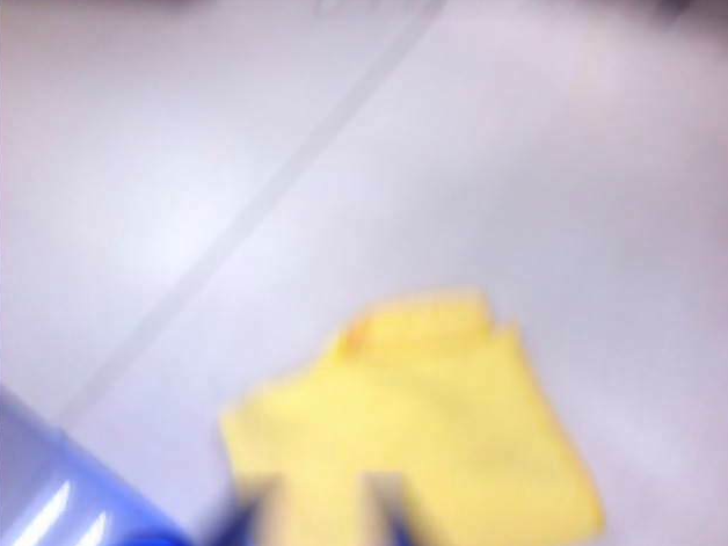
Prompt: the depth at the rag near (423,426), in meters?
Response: around 0.300 meters

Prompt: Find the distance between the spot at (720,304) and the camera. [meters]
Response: around 0.333 meters

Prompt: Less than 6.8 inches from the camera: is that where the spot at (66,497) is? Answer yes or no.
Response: no

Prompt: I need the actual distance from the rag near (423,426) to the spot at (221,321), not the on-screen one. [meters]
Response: around 0.146 meters

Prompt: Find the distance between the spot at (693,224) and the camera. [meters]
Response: around 0.363 meters

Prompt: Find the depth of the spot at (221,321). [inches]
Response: around 13.7 inches

